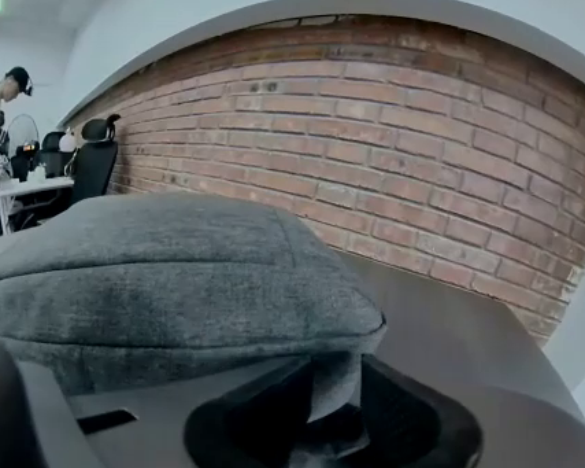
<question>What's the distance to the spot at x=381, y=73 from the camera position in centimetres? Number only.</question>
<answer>44.2</answer>
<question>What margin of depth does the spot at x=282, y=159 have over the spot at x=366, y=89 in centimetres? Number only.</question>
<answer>14.5</answer>
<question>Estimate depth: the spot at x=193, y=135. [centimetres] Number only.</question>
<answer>78.3</answer>
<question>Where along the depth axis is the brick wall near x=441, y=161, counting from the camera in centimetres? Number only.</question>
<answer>41.0</answer>
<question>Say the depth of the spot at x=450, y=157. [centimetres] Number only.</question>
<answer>39.9</answer>
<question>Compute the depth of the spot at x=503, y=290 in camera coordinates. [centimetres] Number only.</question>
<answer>35.9</answer>
